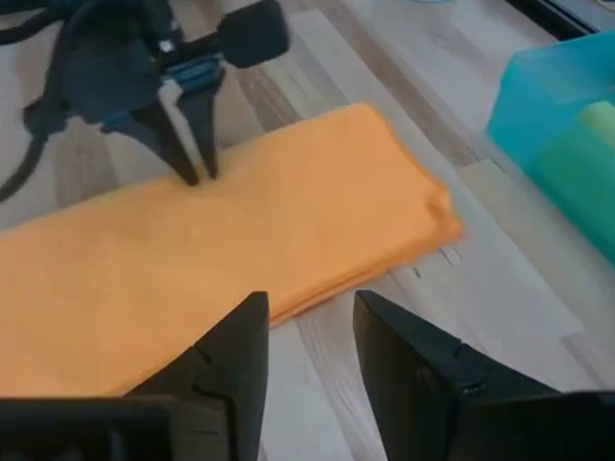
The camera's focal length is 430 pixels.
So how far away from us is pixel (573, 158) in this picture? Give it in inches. 13.0 inches.
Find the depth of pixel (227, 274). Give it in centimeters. 28.7 centimeters.
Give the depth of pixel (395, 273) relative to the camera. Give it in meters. 0.302 meters.
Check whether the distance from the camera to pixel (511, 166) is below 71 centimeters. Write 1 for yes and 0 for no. 1
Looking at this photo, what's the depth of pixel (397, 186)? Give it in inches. 13.7 inches.
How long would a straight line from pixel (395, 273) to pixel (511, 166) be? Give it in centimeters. 15.8 centimeters.
